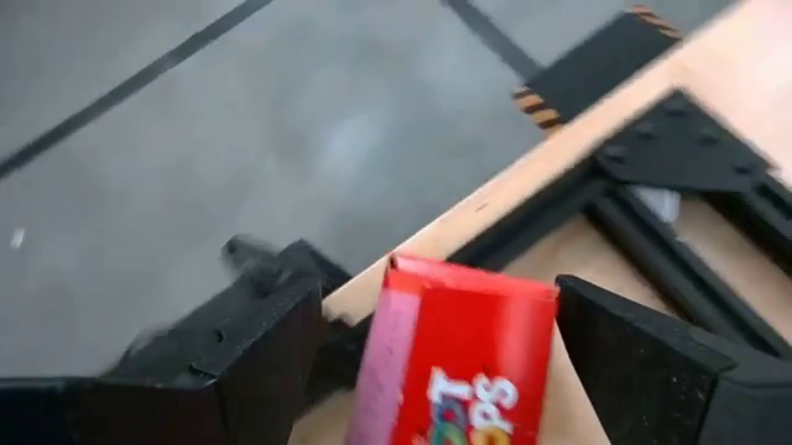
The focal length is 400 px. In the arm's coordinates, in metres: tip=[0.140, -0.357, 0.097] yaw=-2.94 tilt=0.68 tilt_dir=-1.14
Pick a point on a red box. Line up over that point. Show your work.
Red box: at (464, 352)
Going straight down, the gripper lands at: (442, 291)
Gap right in the image: about 0.006 m
Gap up in the image: about -0.016 m
Image right, in the arm's axes = (cos(yaw), sin(yaw)) = (cos(-2.94), sin(-2.94)) = (-0.980, -0.200)
Image up, in the arm's axes = (-sin(yaw), cos(yaw)) = (0.200, -0.980)
Move = gap right * image right + gap up * image up = 0.006 * (-0.980, -0.200) + (-0.016) * (0.200, -0.980) = (-0.009, 0.014) m
New position = tip + move = (0.140, -0.357) + (-0.009, 0.014) = (0.131, -0.343) m
Distance to move = sqrt((-0.009)^2 + 0.014^2) = 0.017 m
Lined up before moving (within 0.02 m)? 0.017 < 0.02, so yes
